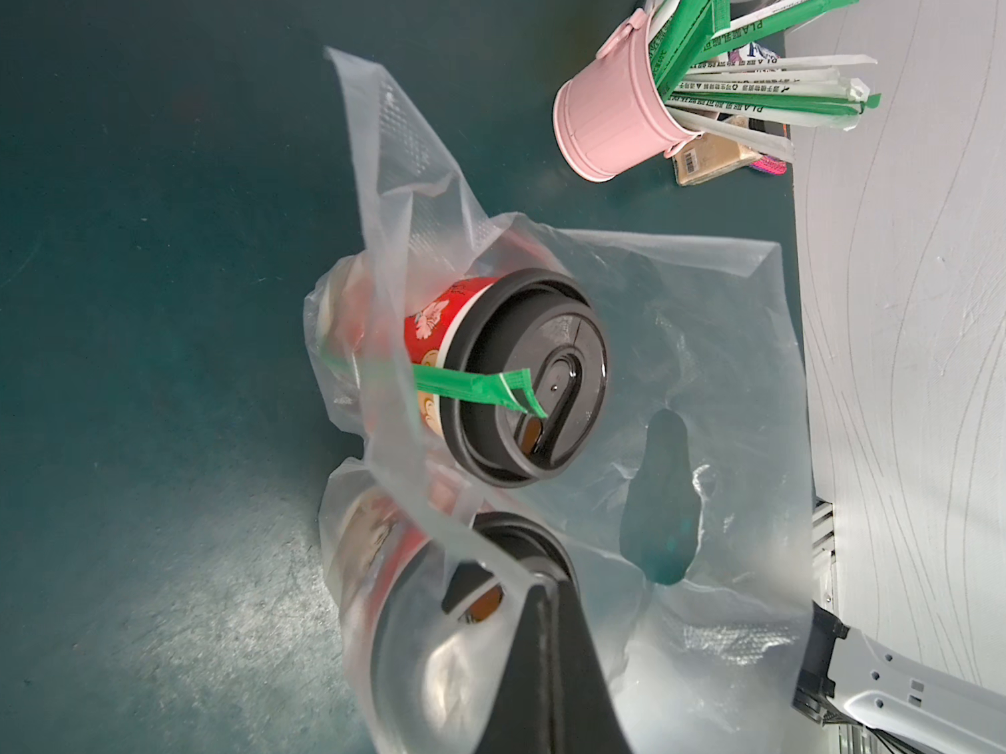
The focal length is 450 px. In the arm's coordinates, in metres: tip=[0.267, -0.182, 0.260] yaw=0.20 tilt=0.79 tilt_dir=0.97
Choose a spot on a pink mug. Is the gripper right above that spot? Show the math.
Pink mug: pixel (607, 123)
Where the gripper would land: (329, 462)
Offset right in the picture ≈ 0.189 m
Offset up in the picture ≈ 0.246 m
Picture right, in the arm's axes = (cos(yaw), sin(yaw)) = (cos(0.20), sin(0.20)) = (0.980, 0.199)
Picture up, in the arm's axes = (-sin(yaw), cos(yaw)) = (-0.199, 0.980)
Move = offset right * picture right + offset up * picture up = 0.189 * (0.980, 0.199) + 0.246 * (-0.199, 0.980) = (0.136, 0.279) m
Goal = tip + move = (0.267, -0.182) + (0.136, 0.279) = (0.403, 0.097) m
Distance to move = sqrt(0.136^2 + 0.279^2) = 0.310 m
Lined up (within 0.02 m)? 0.310 >= 0.02, so no
